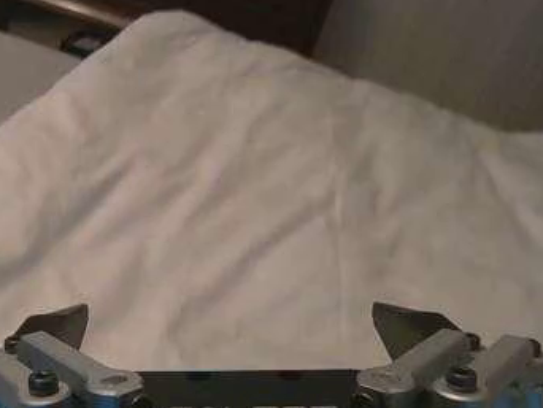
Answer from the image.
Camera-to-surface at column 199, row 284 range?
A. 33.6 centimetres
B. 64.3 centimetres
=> B. 64.3 centimetres
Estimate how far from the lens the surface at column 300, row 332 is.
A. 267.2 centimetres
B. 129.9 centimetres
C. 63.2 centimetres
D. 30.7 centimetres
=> C. 63.2 centimetres
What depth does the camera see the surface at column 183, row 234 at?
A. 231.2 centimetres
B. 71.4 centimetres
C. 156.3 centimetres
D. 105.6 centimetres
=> B. 71.4 centimetres
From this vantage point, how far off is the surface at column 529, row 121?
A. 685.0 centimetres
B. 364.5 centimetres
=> B. 364.5 centimetres
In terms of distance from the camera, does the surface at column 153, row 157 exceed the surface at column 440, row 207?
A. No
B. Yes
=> A. No
